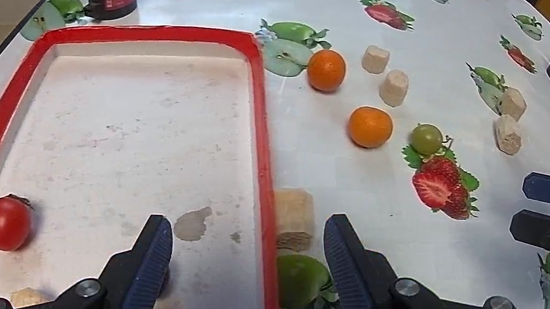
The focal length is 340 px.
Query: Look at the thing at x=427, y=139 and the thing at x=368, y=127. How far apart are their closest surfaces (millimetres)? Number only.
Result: 27
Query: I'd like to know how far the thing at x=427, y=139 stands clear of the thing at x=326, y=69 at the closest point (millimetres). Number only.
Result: 74
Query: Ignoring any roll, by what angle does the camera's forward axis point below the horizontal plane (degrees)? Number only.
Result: 54
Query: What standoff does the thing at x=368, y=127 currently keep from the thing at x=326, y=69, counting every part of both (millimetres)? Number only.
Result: 38
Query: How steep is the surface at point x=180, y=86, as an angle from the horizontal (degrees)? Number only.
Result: 2
